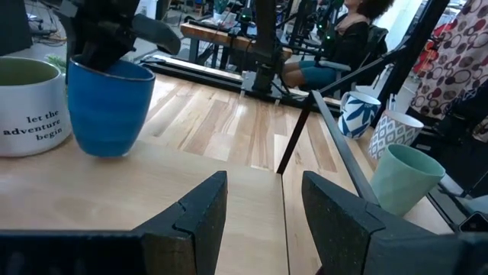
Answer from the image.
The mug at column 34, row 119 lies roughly eleven inches from the fingertips.
